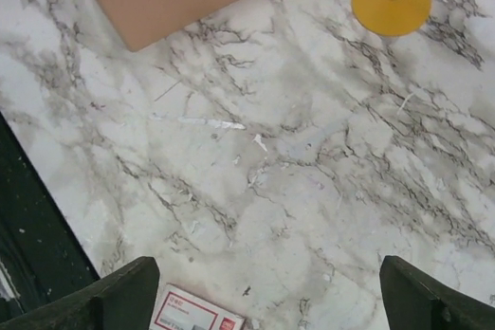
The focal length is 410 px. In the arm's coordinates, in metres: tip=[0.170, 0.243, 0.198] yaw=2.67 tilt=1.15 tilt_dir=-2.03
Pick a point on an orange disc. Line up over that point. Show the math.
Orange disc: pixel (393, 16)
Spot straight below the gripper: (287, 300)
Gap right in the image: about 0.102 m
Gap up in the image: about 0.258 m
Image right, in the arm's axes = (cos(yaw), sin(yaw)) = (cos(2.67), sin(2.67)) = (-0.891, 0.454)
Image up, in the arm's axes = (-sin(yaw), cos(yaw)) = (-0.454, -0.891)
Move = gap right * image right + gap up * image up = 0.102 * (-0.891, 0.454) + 0.258 * (-0.454, -0.891) = (-0.208, -0.184) m
Target = tip + move = (0.170, 0.243) + (-0.208, -0.184) = (-0.038, 0.059) m
Length of the move = sqrt((-0.208)^2 + (-0.184)^2) = 0.278 m
Already lined up (within 0.02 m)? 0.278 >= 0.02, so no
